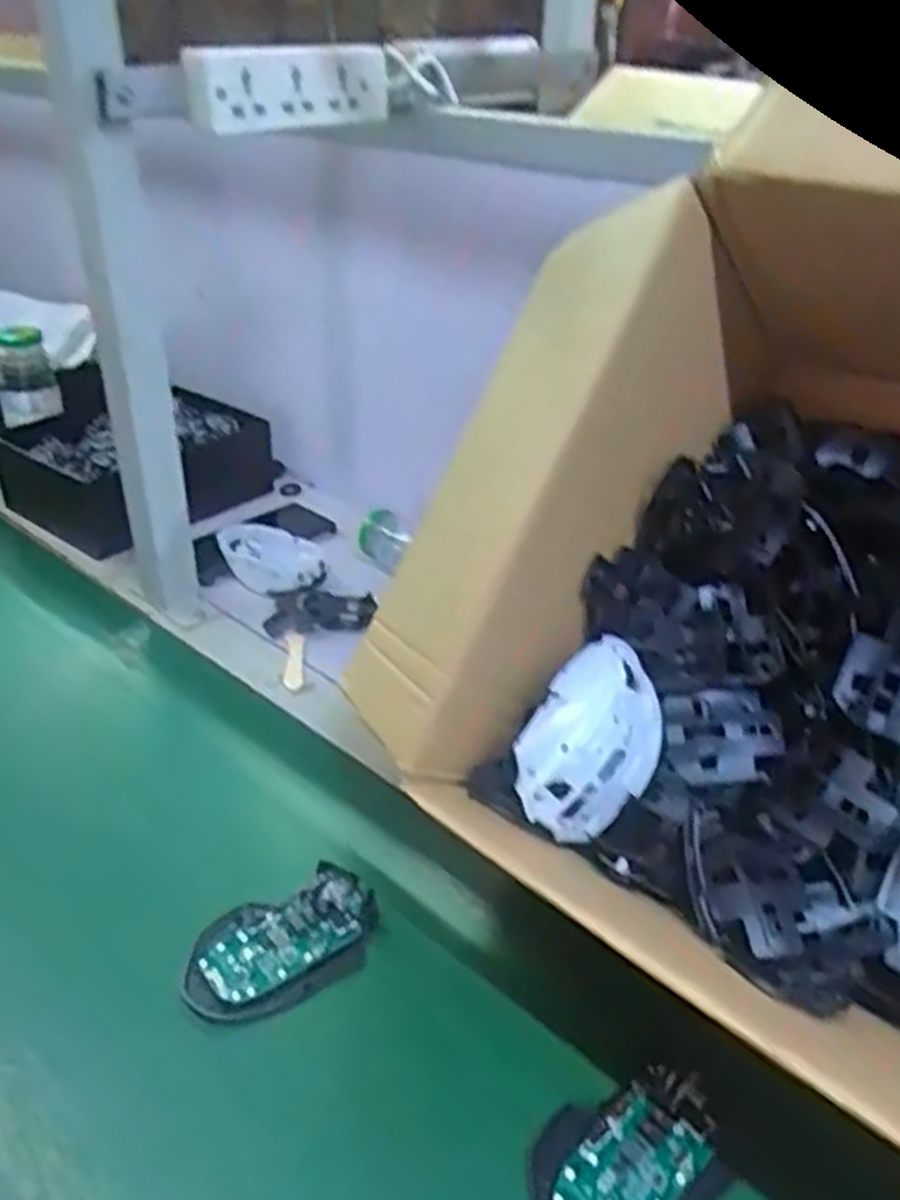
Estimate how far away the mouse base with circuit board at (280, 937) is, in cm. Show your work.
Edge pixels: (183, 1000), (375, 896)
Physical size ≈ 13.0 cm
Apparent size = √((375 - 183)² + (1000 - 896)²) = 218 px
Focal length ≈ 930 px
Distance from the camera = focal length · physical size / apparent size = 930 · 13.0 / 218 = 55.5 cm
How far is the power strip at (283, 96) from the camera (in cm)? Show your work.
Edge pixels: (186, 92), (387, 88)
Physical size ≈ 15.1 cm
Apparent size = √((387 - 186)² + (92 - 88)²) = 201 px
Distance from the camera = focal length · physical size / apparent size = 930 · 15.1 / 201 = 69.9 cm
